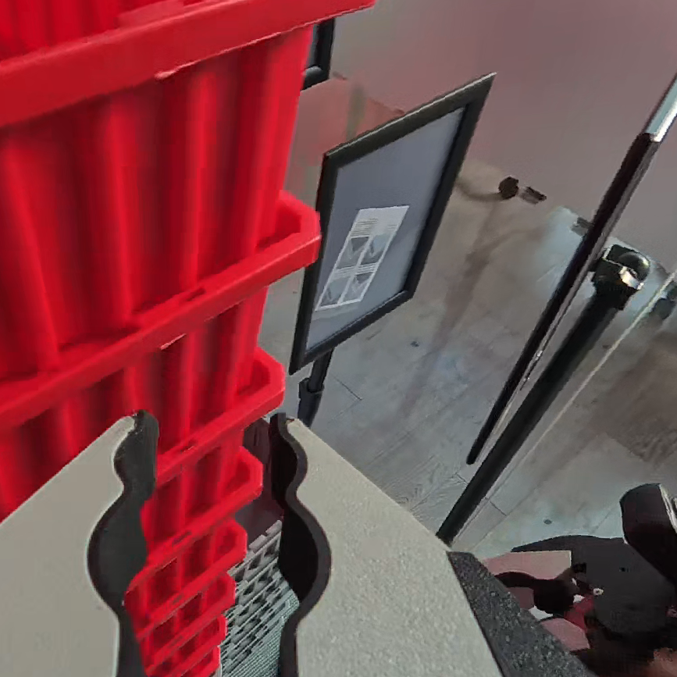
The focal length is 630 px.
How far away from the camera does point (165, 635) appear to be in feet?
1.508

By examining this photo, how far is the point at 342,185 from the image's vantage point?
2.318 feet

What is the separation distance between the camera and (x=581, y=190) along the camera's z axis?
880 millimetres

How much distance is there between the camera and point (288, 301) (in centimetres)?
209.2

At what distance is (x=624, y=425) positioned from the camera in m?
1.965

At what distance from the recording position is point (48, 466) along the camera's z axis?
0.232 metres
